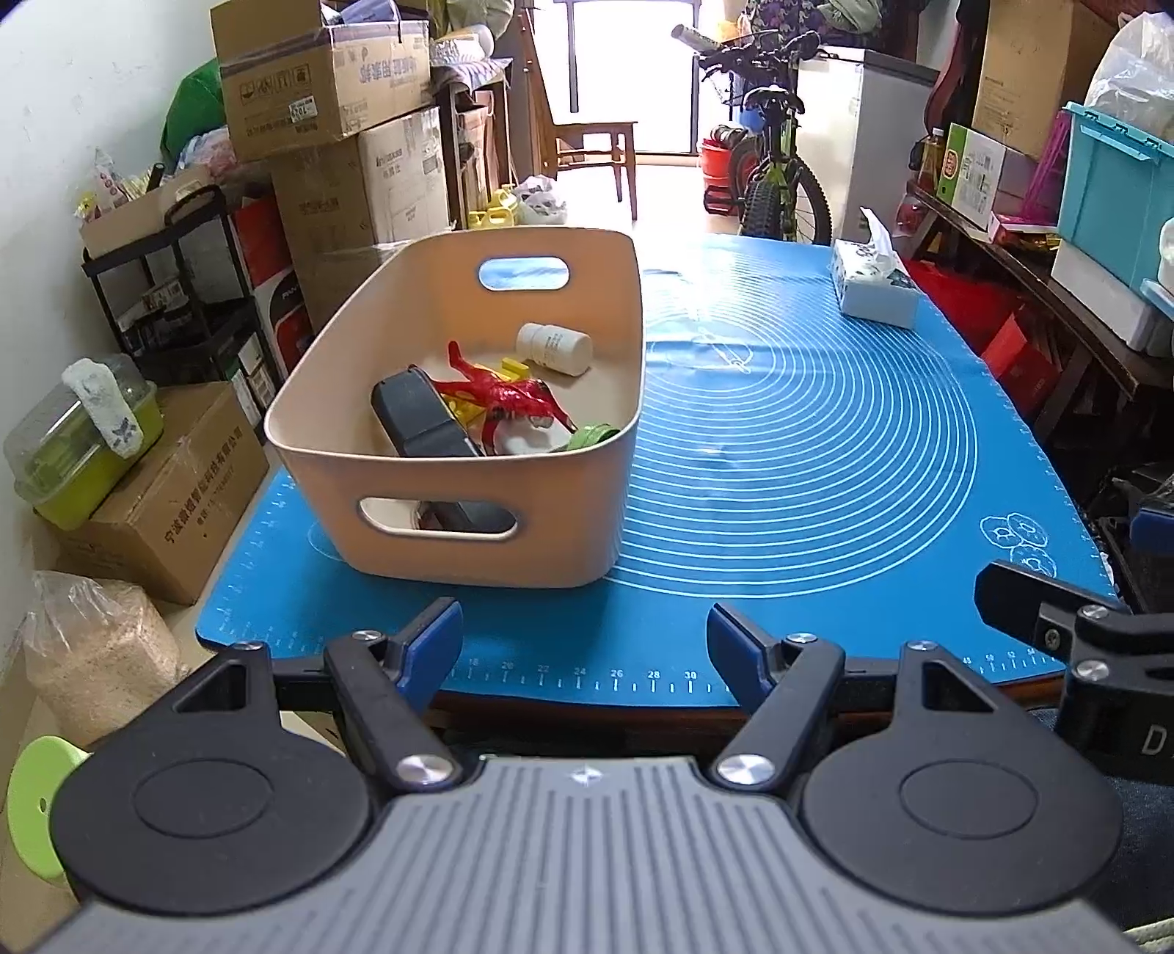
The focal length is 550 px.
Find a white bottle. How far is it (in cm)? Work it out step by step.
Pixel: (555, 349)
Edge pixels: (516, 337), (592, 359)
Size in the image = √((592 − 516)² + (359 − 337)²) = 79 px
True size ≈ 7.1 cm
Depth = focal length × true size ÷ size in the image = 550 × 7.1 ÷ 79 = 49.4 cm
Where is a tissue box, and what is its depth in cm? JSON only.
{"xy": [874, 290], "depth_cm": 53.0}
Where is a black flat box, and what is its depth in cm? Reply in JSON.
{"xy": [419, 423], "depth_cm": 36.6}
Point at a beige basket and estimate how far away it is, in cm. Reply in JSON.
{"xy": [470, 544], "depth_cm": 27.7}
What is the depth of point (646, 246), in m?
0.70
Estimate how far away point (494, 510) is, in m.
0.33
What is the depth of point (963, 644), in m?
0.27
